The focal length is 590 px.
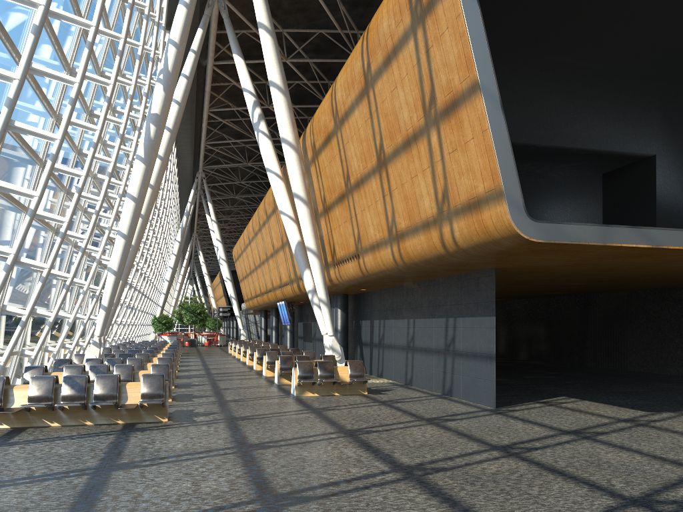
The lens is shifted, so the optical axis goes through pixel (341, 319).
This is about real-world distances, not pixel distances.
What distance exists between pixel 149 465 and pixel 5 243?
746 centimetres

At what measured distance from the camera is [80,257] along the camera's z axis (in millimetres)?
15790

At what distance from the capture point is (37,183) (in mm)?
13078

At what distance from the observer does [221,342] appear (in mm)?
50418

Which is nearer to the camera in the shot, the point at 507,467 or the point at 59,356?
the point at 507,467

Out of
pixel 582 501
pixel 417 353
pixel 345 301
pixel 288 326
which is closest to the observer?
pixel 582 501

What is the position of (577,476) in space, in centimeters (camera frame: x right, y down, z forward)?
(280, 185, 696)

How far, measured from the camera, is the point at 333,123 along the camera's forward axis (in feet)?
50.1

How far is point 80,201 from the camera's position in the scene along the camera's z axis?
17905mm

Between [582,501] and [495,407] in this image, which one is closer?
[582,501]

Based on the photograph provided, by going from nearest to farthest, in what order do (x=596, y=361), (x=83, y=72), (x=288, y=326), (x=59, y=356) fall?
(x=83, y=72) < (x=59, y=356) < (x=596, y=361) < (x=288, y=326)

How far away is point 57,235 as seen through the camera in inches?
641

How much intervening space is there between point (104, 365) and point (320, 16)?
2344 cm

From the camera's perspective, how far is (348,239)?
1653 cm

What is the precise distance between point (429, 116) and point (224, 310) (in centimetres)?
4764

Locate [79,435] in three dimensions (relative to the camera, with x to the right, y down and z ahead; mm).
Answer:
(-4234, 1875, 9511)

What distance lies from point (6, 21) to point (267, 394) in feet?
31.3

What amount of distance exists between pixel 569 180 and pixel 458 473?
14.0 metres

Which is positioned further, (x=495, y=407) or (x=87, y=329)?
(x=87, y=329)

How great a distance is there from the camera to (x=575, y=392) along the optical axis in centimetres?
1578

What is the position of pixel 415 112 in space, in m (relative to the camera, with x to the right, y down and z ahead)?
(1.35, -3.79, 10.73)

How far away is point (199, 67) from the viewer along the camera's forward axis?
2829 cm

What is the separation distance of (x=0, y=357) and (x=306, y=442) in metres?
8.05
